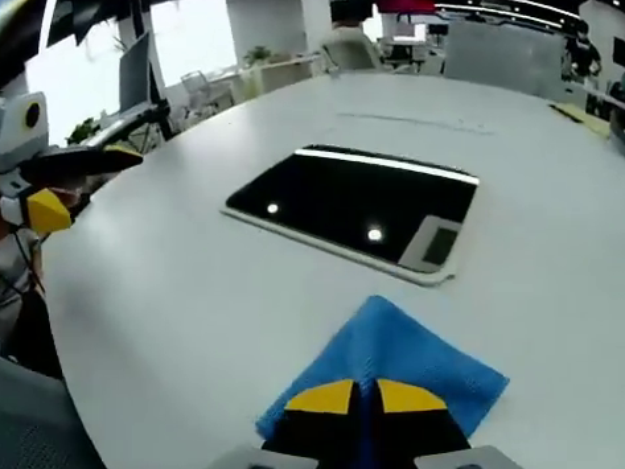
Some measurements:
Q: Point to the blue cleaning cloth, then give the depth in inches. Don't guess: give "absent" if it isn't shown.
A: [387, 362], 4.4 inches
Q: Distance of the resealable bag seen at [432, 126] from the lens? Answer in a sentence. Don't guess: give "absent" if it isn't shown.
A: absent
